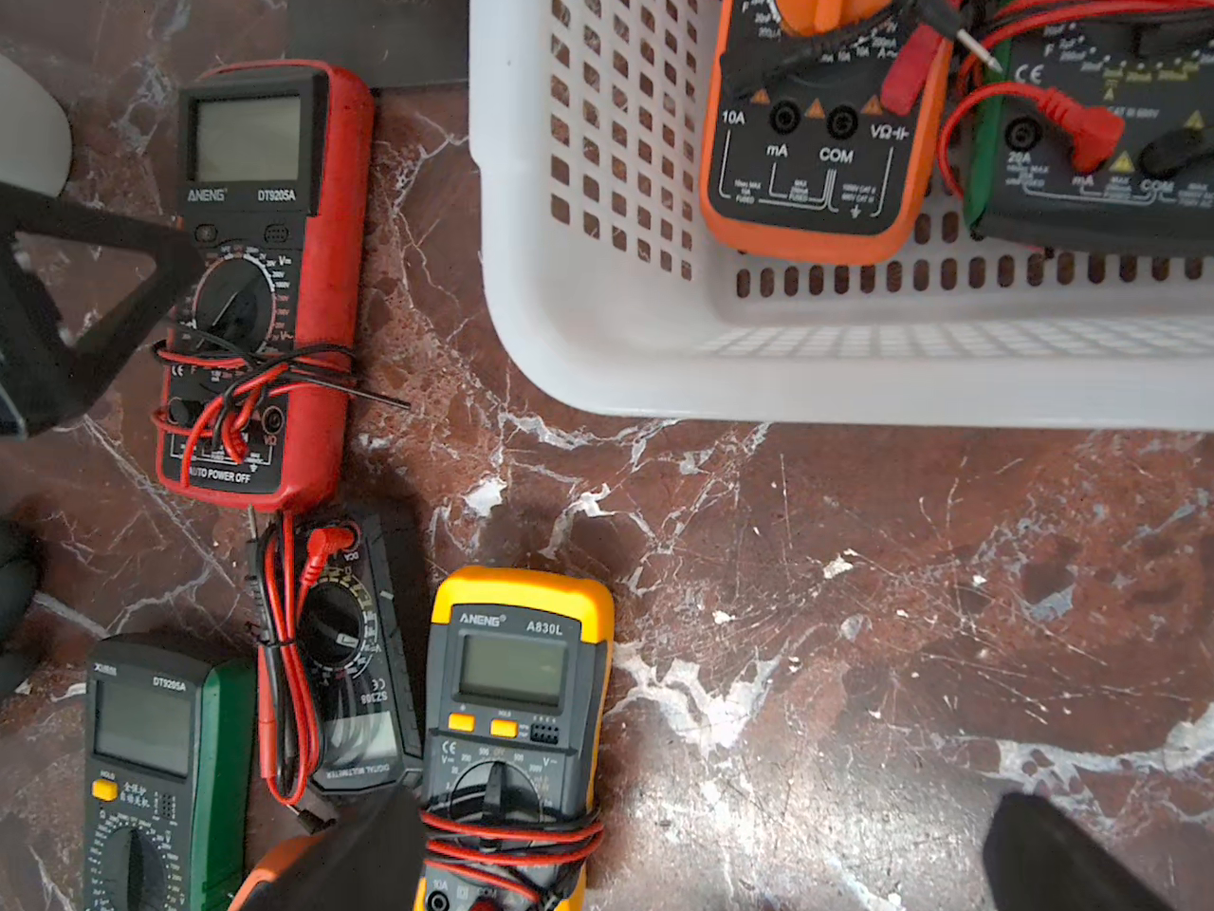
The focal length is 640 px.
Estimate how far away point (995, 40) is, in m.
0.196
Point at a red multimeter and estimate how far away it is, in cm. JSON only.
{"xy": [274, 152], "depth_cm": 28.1}
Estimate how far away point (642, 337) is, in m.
0.191
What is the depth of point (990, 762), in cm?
23.6
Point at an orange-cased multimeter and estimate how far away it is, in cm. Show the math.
Location: (818, 163)
Endpoints: (712, 70), (943, 103)
Size in the image = sqrt((943 - 712)^2 + (103 - 70)^2) = 233 px
Actual size ≈ 7.4 cm
Depth = focal length * actual size / size in the image = 640 * 7.4 / 233 = 20.3 cm
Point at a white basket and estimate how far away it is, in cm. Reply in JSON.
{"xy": [622, 318], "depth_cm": 19.4}
